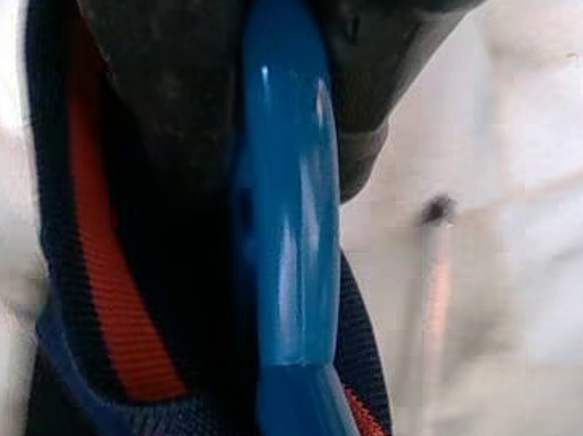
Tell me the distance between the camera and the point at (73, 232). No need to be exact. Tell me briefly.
3 inches from the camera.

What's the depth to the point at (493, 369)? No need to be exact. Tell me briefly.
37 inches.

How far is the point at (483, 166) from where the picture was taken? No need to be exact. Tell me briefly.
About 32 inches.

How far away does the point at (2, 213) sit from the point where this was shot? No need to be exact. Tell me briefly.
The point at (2, 213) sits about 31 inches away.

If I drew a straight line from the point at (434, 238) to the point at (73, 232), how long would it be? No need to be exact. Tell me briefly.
They're about 31 inches apart.

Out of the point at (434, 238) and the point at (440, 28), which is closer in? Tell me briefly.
The point at (440, 28) is closer to the camera.

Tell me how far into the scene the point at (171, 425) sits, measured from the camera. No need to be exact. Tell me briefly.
The point at (171, 425) sits about 3 inches away.

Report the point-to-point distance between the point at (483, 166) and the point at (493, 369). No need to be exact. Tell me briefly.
I'd say 12 inches.

